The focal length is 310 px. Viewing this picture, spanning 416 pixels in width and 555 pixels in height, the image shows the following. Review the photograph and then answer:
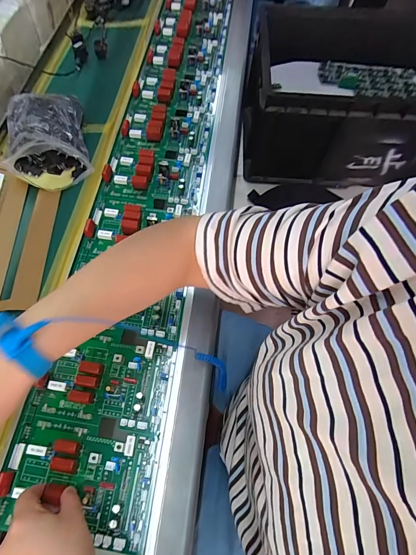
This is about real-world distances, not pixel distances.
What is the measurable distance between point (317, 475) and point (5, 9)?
0.947 meters

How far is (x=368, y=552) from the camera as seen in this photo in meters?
0.180

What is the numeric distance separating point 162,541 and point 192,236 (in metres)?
0.317

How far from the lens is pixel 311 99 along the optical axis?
0.719 metres

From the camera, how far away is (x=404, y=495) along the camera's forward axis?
0.590 feet

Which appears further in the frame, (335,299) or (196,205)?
(196,205)

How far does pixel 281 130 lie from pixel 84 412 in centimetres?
70.8

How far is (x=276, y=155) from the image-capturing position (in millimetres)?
823

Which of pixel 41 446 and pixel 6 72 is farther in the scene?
pixel 6 72

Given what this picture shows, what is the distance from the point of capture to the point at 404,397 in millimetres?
206

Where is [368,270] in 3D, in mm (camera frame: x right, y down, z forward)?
(109, -2, 231)

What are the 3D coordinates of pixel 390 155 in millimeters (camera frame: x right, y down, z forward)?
(426, -279, 842)

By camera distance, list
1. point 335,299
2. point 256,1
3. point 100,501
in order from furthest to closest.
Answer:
1. point 256,1
2. point 100,501
3. point 335,299

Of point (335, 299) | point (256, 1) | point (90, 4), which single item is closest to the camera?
point (335, 299)

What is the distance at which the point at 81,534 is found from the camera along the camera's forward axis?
0.237m

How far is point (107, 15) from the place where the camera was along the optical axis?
789 mm

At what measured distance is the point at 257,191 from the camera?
856 mm

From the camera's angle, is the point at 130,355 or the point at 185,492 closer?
the point at 185,492

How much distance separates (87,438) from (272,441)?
22.0cm

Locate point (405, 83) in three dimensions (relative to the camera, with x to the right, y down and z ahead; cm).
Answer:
(47.8, -46.5, 89.9)

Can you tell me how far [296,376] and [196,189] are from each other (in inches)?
15.06

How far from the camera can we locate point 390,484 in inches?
7.41

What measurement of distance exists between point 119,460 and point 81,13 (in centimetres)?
96.5
